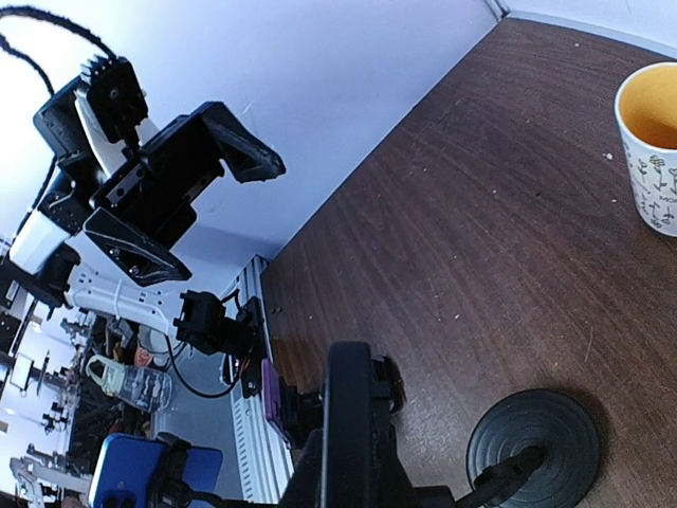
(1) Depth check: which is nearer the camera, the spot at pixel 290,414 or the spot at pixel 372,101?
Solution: the spot at pixel 290,414
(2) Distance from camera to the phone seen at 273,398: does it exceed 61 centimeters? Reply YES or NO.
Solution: NO
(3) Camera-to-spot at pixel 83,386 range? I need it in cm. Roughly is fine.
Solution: 269 centimeters
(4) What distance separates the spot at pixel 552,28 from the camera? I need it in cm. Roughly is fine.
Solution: 42 centimeters
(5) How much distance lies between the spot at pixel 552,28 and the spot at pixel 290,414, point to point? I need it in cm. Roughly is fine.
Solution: 66 centimeters
